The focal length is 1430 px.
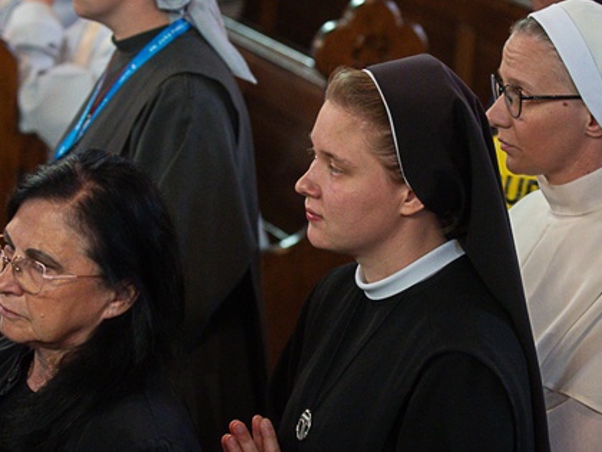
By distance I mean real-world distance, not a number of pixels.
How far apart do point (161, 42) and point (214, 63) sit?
0.46ft

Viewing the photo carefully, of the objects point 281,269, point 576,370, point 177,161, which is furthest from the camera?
point 281,269

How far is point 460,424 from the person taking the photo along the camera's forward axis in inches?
85.6

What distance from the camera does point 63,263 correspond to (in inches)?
94.9

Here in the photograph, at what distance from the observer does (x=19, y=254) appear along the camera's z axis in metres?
2.45

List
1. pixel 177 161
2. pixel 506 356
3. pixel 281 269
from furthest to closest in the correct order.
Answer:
pixel 281 269
pixel 177 161
pixel 506 356

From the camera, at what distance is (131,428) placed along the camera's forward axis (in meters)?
2.30

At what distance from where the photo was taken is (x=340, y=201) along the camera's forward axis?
2373 mm

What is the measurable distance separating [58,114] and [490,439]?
2.55 metres

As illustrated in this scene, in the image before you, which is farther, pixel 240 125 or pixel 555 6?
pixel 240 125

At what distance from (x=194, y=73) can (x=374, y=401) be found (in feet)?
4.36

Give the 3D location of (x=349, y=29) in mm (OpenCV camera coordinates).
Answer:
(145, -594, 4338)

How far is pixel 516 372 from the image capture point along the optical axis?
225 centimetres

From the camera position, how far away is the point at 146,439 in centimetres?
228

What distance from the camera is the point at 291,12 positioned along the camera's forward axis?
668 centimetres

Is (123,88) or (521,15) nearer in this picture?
(123,88)

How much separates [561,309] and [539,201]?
1.08 ft

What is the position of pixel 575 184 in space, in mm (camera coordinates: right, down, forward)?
(535, -81, 2775)

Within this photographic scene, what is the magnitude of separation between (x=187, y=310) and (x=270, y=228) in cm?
191

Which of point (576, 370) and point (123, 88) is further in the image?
point (123, 88)

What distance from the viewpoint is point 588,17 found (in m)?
2.70

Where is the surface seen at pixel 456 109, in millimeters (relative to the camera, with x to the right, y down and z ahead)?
(251, -187, 2303)

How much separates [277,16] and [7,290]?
14.8 feet
